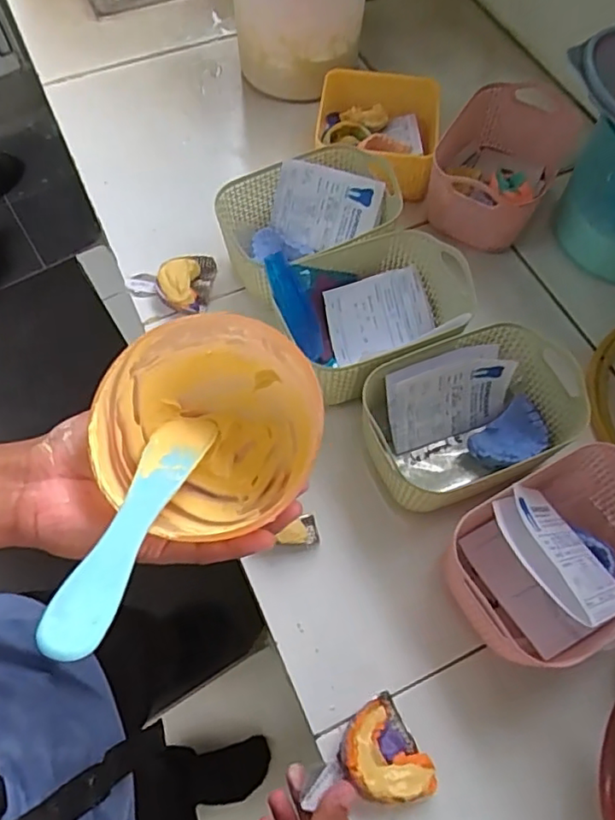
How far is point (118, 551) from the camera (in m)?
0.283
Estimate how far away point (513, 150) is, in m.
0.609
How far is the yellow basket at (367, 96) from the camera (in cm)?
67.0
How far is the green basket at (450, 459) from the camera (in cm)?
50.4
